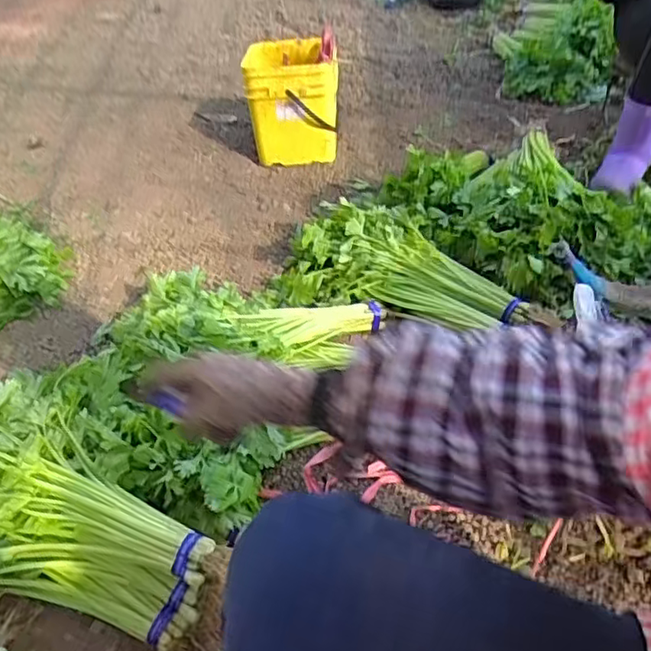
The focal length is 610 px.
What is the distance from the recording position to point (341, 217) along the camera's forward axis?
1.223 meters

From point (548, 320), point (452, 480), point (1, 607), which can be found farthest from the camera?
point (548, 320)

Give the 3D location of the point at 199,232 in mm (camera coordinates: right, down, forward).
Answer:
(-297, -220, 1446)

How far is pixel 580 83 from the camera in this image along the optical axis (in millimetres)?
1913

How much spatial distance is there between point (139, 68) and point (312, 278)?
1580 millimetres

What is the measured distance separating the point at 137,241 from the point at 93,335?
33.7 centimetres

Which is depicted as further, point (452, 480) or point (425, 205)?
point (425, 205)

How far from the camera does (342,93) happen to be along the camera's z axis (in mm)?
1999

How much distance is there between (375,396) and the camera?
1.298ft

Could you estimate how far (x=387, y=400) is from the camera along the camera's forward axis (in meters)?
0.393

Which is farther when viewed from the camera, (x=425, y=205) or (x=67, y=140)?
(x=67, y=140)

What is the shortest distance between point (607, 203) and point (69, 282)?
3.592ft

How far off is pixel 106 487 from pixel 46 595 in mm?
158

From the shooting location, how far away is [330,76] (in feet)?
5.075

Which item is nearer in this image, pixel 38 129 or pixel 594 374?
pixel 594 374

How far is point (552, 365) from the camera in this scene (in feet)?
1.192

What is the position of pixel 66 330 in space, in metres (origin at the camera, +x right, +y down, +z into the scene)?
(-0.509, 0.010, 1.203)

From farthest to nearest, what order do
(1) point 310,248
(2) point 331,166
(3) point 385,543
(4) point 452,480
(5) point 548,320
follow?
(2) point 331,166
(1) point 310,248
(5) point 548,320
(4) point 452,480
(3) point 385,543

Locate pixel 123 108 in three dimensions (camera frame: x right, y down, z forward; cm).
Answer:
(-66.9, -71.9, 202.4)

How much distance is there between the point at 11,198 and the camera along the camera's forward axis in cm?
162.0

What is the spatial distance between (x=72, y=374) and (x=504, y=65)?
183.0cm

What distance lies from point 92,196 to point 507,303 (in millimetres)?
1099

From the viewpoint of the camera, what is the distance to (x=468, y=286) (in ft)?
3.730
